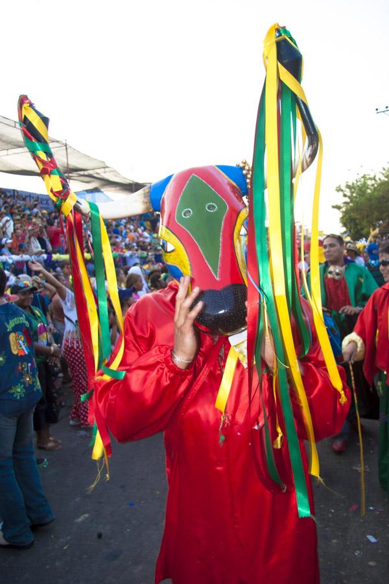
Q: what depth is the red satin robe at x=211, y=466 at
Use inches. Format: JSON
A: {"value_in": 60.5}
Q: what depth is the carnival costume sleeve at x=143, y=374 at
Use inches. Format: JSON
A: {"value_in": 58.5}
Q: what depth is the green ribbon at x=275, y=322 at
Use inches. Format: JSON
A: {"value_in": 53.1}
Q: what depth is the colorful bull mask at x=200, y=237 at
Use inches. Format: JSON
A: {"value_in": 58.5}
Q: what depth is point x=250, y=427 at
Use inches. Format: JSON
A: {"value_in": 59.4}
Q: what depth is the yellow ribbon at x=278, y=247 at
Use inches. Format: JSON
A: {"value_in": 52.1}
